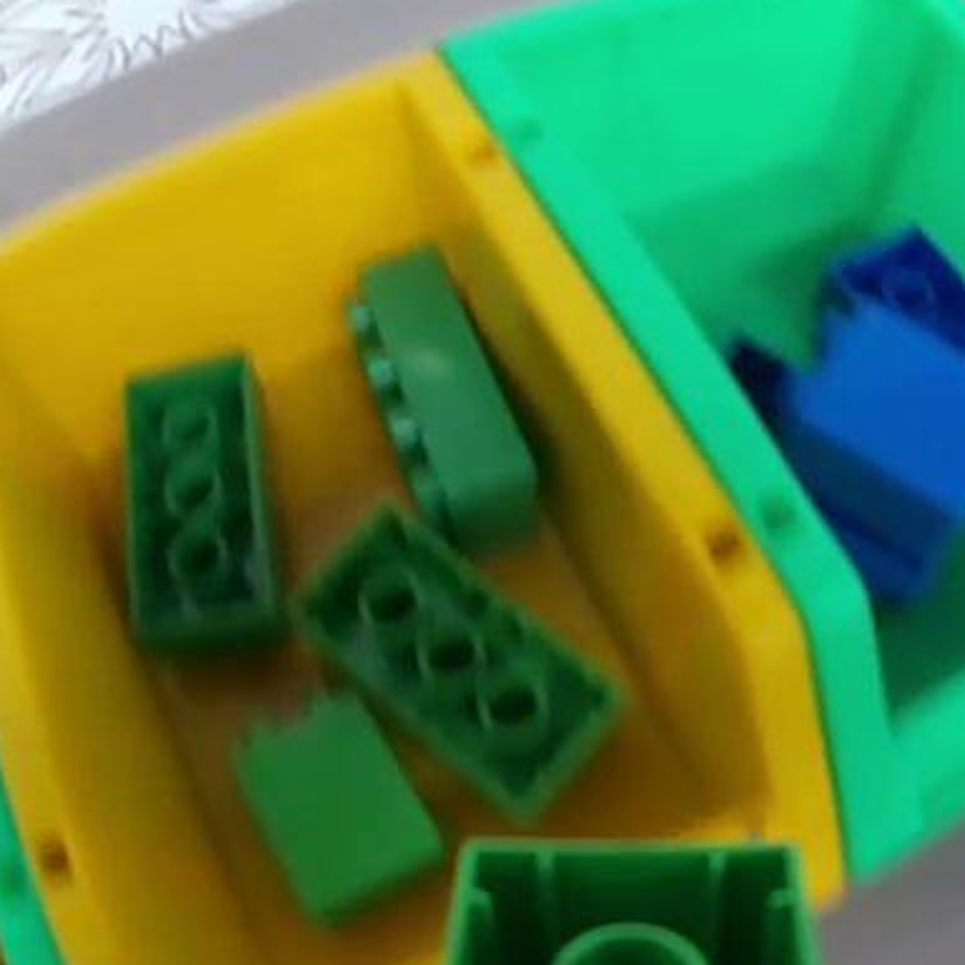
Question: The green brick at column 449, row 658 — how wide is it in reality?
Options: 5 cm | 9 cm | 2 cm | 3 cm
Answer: 3 cm

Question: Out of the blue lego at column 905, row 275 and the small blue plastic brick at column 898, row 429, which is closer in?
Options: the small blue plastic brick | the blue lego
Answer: the small blue plastic brick

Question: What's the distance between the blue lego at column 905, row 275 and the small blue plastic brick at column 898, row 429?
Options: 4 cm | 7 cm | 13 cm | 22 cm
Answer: 7 cm

